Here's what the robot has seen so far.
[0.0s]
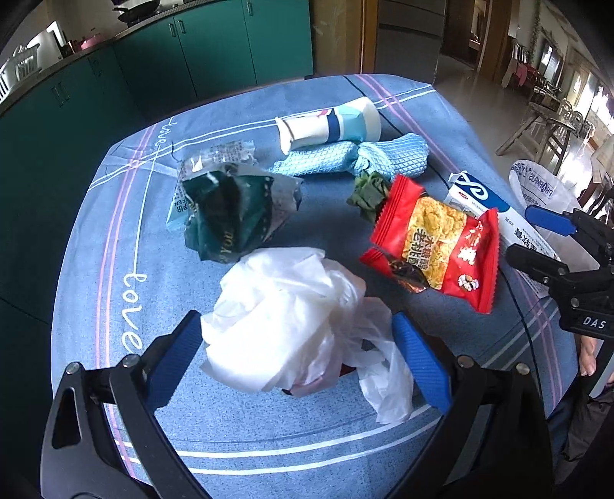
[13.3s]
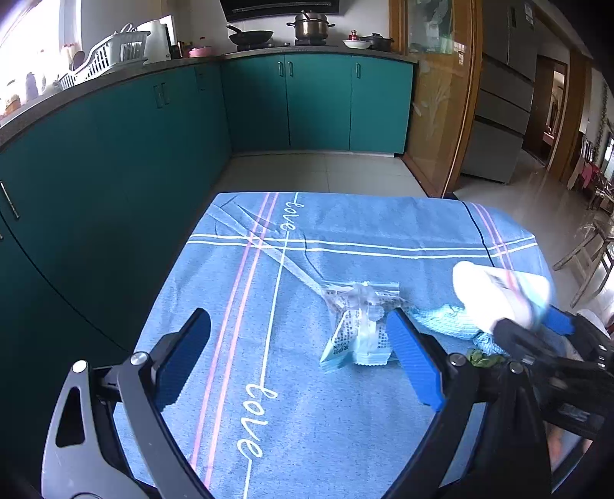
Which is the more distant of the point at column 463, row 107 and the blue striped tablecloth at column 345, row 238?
point at column 463, row 107
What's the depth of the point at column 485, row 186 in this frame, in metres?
1.373
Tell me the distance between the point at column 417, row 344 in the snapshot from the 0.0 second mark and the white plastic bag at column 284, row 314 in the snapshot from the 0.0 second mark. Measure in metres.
0.057
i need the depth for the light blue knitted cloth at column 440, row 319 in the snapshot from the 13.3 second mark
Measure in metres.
0.171
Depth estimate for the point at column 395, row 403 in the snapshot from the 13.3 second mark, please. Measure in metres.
0.151
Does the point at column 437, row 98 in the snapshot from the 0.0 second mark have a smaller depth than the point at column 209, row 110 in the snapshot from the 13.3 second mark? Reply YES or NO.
YES
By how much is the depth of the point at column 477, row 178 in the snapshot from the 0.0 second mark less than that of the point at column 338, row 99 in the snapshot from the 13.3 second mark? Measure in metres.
1.131
